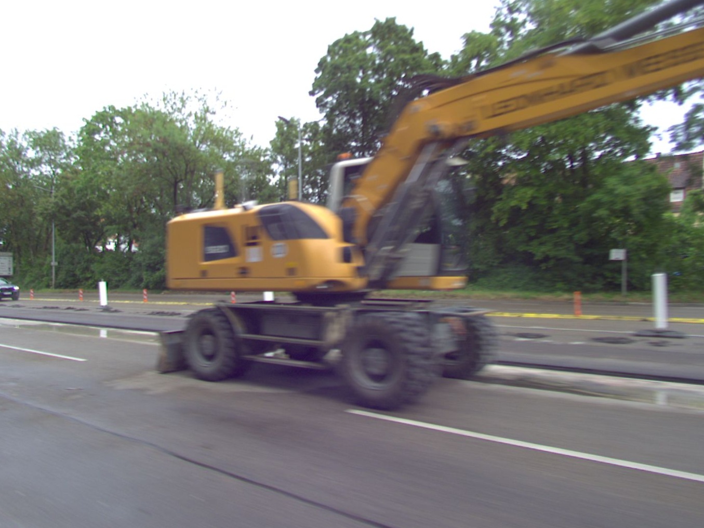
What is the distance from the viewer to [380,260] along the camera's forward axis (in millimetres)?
6639

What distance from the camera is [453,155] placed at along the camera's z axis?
655 cm

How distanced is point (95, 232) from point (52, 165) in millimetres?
12532

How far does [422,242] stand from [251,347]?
107 inches

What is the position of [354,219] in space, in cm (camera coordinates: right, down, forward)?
(3, -49, 585)

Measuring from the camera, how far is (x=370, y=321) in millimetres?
6761

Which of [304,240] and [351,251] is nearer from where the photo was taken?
[351,251]

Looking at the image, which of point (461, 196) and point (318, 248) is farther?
point (461, 196)

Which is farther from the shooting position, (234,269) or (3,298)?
(3,298)

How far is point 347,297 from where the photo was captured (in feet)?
23.2

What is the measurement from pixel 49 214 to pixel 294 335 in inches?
1719

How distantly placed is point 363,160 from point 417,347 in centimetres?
326

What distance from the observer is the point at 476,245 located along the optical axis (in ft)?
25.4

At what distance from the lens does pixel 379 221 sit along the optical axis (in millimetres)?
6905

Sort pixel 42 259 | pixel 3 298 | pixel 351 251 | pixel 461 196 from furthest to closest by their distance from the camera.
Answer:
pixel 42 259, pixel 3 298, pixel 461 196, pixel 351 251

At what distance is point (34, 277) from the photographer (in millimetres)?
51626

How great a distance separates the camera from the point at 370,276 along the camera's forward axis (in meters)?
6.73

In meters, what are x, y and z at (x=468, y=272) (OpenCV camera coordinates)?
(1.68, 0.12, 7.75)

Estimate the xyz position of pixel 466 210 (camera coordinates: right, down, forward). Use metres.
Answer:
(1.63, -0.74, 7.69)

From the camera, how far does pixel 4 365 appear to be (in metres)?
8.71

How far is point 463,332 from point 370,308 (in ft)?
3.92

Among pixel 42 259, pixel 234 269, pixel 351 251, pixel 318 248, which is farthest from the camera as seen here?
pixel 42 259

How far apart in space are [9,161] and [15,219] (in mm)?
7940
